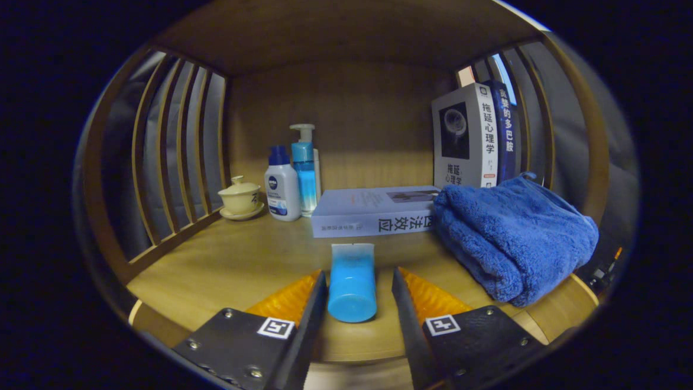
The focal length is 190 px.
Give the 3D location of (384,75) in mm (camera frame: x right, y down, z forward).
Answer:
(75, -298, 337)

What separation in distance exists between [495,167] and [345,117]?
295 millimetres

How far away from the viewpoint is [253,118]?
353mm

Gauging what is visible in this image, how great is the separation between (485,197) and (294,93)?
397mm

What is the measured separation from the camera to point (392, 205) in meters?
0.270

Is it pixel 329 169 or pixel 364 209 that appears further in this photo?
pixel 329 169

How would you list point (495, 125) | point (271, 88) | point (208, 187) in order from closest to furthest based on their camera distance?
point (495, 125) < point (208, 187) < point (271, 88)

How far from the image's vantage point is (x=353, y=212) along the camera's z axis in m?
0.244

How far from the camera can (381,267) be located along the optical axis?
169 mm

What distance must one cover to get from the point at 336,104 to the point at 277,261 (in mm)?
342

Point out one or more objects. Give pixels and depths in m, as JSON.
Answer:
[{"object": "lidded cup", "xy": [239, 197], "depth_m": 0.303}, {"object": "pump bottle", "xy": [305, 168], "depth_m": 0.324}, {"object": "lotion bottle", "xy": [282, 189], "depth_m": 0.302}, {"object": "wooden countertop", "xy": [233, 263], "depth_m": 0.176}, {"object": "blue tube", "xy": [352, 287], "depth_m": 0.103}, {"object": "folded blue towel", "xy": [513, 240], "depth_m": 0.091}]

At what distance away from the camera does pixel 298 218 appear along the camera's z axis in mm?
321

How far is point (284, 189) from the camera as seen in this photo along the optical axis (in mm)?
302

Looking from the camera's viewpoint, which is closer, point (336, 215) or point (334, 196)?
point (336, 215)

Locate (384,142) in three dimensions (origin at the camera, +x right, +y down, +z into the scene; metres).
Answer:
(0.075, -0.123, 0.379)

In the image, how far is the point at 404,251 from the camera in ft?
0.635

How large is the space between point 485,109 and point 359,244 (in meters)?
0.270

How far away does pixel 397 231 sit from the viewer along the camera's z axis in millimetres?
241
